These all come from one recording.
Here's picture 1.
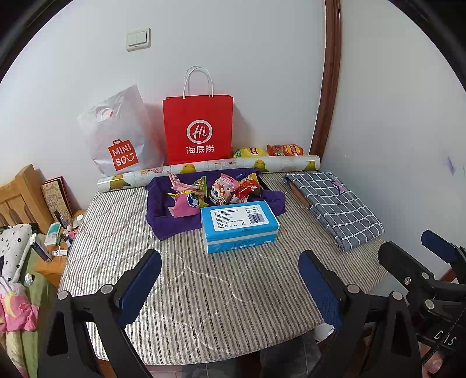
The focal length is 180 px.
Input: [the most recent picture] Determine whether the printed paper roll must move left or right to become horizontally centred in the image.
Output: right
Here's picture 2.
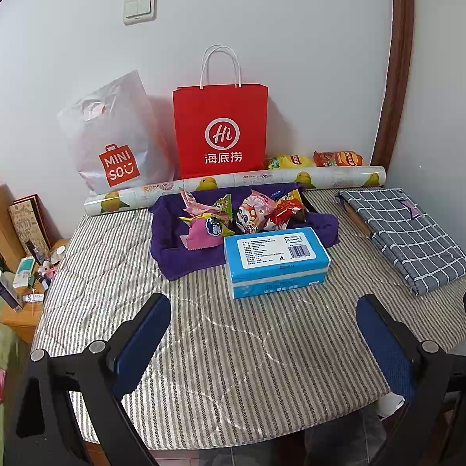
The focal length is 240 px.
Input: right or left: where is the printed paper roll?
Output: left
